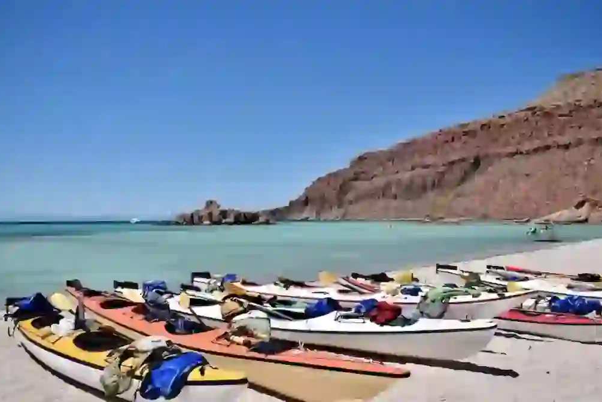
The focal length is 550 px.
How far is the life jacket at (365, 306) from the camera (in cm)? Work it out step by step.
Edges: (357, 313), (374, 298)
True span ≈ 31.5 cm
Span in the image = √((374 − 357)² + (313 − 298)²) = 23 px
Depth = focal length × true span ÷ span in the image = 550 × 31.5 ÷ 23 = 753.3 cm
